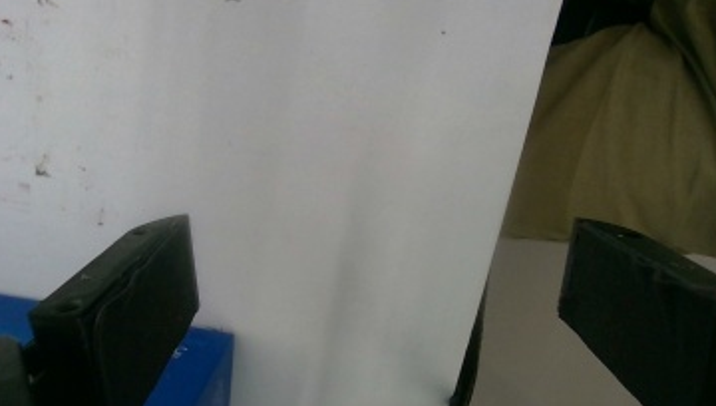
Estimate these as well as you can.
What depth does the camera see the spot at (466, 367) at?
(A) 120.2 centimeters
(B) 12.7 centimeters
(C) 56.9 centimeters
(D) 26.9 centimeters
D
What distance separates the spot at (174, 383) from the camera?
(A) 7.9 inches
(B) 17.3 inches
A
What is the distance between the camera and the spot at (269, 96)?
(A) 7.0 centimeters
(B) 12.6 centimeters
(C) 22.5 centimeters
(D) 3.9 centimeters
C
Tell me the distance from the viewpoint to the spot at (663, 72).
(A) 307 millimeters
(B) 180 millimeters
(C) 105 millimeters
A
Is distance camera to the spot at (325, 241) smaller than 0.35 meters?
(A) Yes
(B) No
A
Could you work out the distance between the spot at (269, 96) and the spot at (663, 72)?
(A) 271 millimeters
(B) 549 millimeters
A
